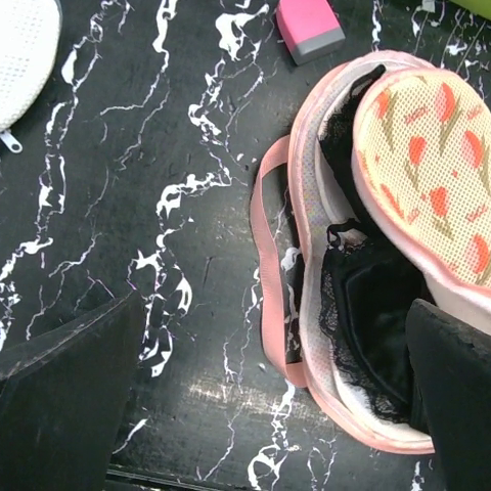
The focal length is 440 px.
Input: In this image, is the small pink block at (310, 28) less than 40 centimeters from the tips of the fingers?
Output: yes
